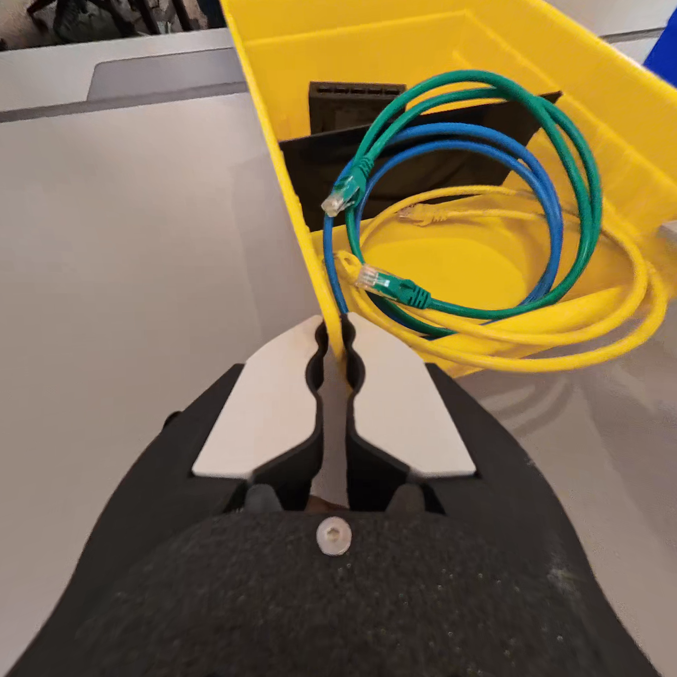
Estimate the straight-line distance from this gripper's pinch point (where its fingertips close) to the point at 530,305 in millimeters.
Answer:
114

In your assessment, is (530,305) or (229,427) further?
(530,305)

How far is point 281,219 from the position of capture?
0.830 feet

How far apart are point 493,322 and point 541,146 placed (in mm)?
158

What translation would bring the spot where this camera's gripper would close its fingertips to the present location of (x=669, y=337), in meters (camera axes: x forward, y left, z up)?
(0.057, -0.235, -0.009)

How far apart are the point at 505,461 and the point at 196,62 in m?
0.55

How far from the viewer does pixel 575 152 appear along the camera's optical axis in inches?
7.39

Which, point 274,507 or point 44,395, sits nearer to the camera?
point 274,507

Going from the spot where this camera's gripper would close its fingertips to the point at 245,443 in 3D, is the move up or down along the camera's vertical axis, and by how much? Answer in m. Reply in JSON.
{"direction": "down", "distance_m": 0.035}

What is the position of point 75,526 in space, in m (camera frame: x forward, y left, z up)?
(0.156, 0.145, -0.103)

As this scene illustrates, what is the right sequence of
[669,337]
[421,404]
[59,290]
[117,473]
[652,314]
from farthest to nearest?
[59,290] > [669,337] > [117,473] > [652,314] > [421,404]

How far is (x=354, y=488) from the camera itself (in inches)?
6.30

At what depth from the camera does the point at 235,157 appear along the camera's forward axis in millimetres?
290

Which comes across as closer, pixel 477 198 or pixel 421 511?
pixel 421 511

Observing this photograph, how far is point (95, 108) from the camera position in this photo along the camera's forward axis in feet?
1.08

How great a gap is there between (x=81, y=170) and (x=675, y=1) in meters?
0.86

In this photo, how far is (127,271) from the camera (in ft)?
0.76

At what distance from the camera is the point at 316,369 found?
0.10 m

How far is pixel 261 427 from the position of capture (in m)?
0.07

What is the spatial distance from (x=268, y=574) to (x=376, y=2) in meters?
0.36

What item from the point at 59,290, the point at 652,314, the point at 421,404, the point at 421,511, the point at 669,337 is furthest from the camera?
the point at 59,290

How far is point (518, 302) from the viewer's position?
0.689ft

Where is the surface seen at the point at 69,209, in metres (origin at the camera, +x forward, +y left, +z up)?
(0.260, 0.247, 0.118)

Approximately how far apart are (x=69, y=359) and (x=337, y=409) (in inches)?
7.47

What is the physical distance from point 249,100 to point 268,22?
13.7 centimetres

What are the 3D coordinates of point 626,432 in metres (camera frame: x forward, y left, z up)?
(0.173, -0.176, -0.058)

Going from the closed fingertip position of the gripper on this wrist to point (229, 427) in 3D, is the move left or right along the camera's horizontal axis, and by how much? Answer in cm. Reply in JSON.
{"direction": "left", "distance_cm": 2.7}
